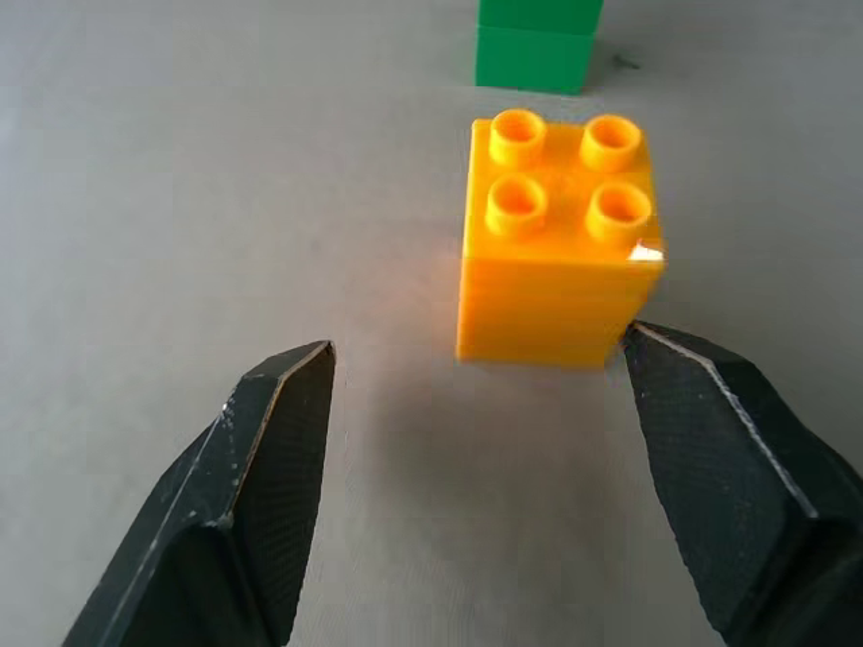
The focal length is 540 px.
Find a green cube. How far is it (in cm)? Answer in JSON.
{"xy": [544, 61], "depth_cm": 14.3}
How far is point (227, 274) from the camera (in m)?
0.125
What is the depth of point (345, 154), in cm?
14.3
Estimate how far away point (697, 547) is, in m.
0.073
